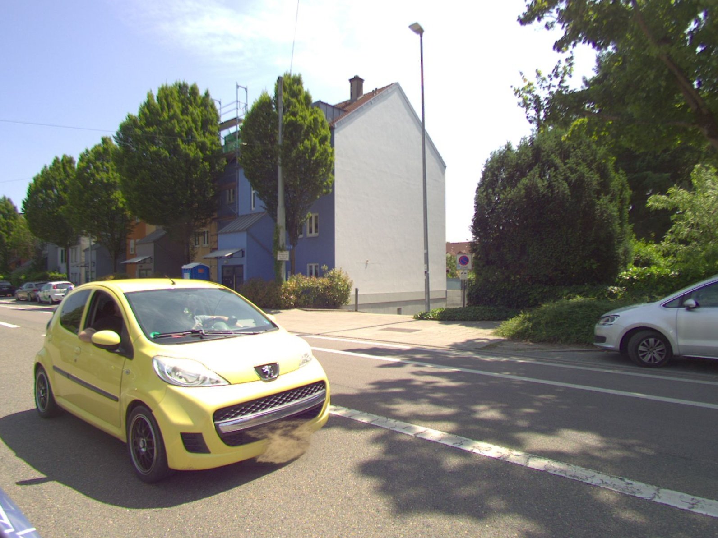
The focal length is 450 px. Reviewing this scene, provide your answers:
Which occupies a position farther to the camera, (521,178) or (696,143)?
(521,178)

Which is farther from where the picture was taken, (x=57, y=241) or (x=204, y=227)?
(x=57, y=241)

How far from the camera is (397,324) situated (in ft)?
48.4

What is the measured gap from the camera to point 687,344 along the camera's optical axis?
749cm

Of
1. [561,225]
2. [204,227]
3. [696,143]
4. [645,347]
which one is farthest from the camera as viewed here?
[204,227]

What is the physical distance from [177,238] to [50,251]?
33320 millimetres

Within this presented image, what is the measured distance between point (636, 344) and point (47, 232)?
46.9 meters

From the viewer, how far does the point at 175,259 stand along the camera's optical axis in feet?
109

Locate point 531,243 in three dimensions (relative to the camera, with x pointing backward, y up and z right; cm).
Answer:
(-1507, 83, 570)

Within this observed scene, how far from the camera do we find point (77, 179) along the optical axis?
34.0 metres

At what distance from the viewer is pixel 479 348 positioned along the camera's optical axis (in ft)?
32.8

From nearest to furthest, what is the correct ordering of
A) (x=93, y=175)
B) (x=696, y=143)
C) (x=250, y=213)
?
(x=696, y=143), (x=250, y=213), (x=93, y=175)

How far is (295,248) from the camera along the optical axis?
74.1ft

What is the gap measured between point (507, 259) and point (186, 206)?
64.2 ft

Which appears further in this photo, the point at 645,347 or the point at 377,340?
the point at 377,340

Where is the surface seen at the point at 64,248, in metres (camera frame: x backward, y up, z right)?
(-42.32, 1.87, -28.17)

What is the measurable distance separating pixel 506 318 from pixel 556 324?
12.6 ft

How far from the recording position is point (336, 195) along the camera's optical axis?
78.3 ft

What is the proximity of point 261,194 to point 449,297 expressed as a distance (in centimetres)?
1678

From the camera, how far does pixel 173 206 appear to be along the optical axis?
86.9 ft

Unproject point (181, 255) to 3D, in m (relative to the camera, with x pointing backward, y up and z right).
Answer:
(-33.48, 0.99, -13.34)

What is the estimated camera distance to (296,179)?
66.1ft

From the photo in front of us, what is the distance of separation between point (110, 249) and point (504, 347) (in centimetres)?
3518
